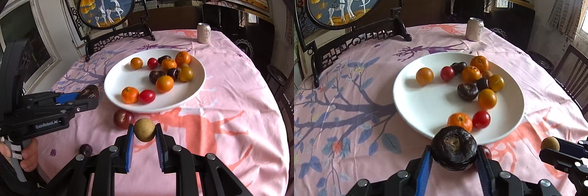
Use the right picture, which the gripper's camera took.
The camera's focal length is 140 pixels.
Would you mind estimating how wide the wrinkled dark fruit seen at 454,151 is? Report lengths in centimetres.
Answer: 4.0 cm
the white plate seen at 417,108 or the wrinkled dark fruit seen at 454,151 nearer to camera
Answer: The wrinkled dark fruit
